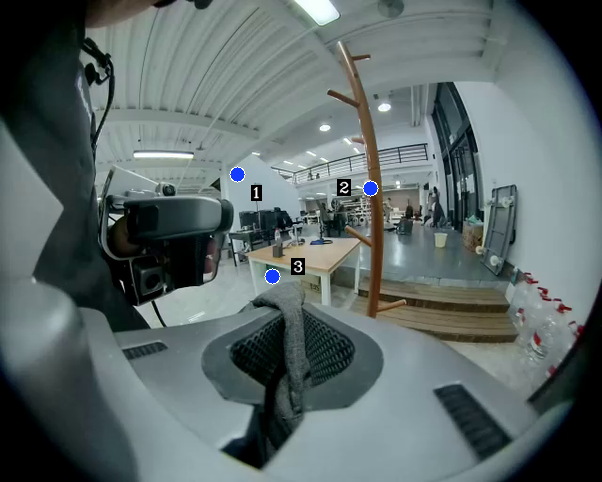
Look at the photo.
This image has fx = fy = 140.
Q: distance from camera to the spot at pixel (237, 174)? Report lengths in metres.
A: 3.71 m.
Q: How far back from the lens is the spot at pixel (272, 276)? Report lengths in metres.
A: 2.73 m.
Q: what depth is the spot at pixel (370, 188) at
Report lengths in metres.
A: 0.28 m.
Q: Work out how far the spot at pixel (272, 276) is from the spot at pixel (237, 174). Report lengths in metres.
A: 3.01 m.
